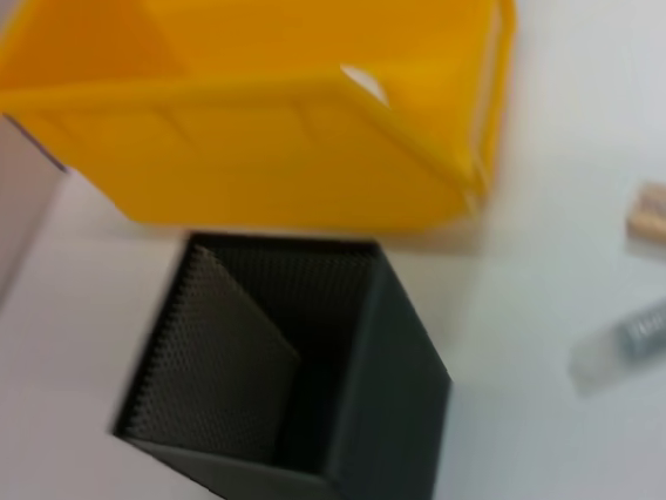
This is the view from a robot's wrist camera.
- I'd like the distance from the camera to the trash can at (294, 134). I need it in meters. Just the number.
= 0.289
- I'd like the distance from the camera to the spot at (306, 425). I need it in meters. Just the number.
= 0.302
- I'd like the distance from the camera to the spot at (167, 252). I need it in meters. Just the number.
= 0.392
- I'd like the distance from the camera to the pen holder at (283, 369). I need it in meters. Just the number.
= 0.303
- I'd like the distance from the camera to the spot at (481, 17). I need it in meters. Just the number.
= 0.313
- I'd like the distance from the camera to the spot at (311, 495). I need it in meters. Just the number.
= 0.208
